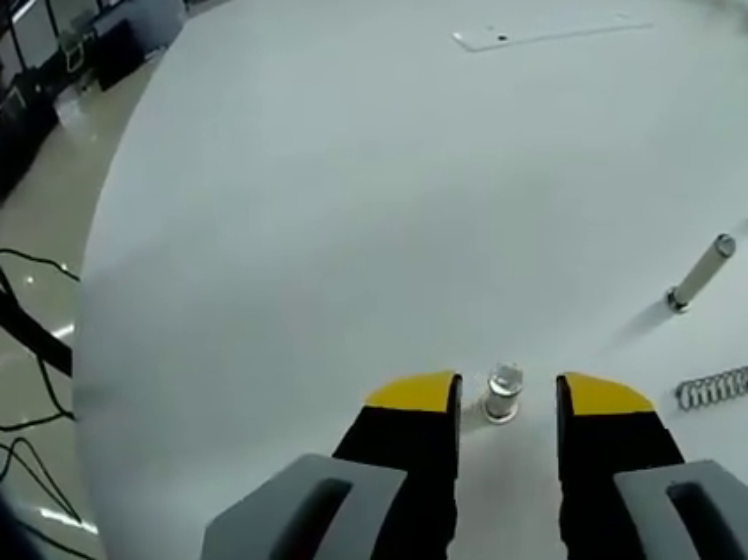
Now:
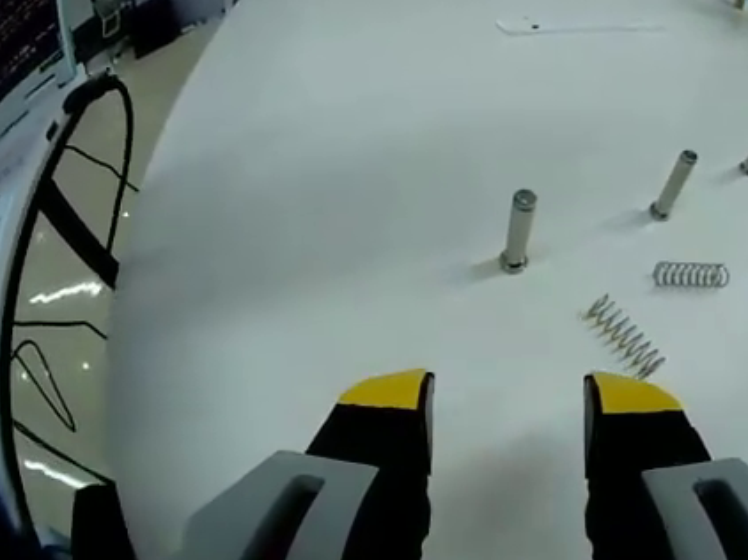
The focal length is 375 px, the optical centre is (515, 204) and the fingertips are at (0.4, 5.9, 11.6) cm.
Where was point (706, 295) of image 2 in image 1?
[740, 402]
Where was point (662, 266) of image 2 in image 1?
[686, 386]
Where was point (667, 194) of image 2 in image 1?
[690, 283]
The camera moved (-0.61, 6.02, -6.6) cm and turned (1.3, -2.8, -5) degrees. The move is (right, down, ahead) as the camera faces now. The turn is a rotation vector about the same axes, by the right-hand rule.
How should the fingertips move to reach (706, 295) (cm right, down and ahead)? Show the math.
In image 1: (740, 402)
Lens distortion: too large to triangulate
Depth by eye ≈ 21.8 cm
Right of the camera ≈ 12.5 cm
Down from the camera ≈ 5.9 cm
Offset = (right, down, depth) − fingertips = (12.5, 5.9, 21.8) − (0.4, 5.9, 11.6) = (12.1, 0.0, 10.2) cm
Between the fingers? no
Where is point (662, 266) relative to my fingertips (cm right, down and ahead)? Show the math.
In image 1: (686, 386)
Lens distortion: too large to triangulate
Depth by eye ≈ 22.3 cm
Right of the camera ≈ 9.3 cm
Down from the camera ≈ 3.9 cm
Offset = (right, down, depth) − fingertips = (9.3, 3.9, 22.3) − (0.4, 5.9, 11.6) = (8.9, -2.0, 10.7) cm
Between the fingers? no
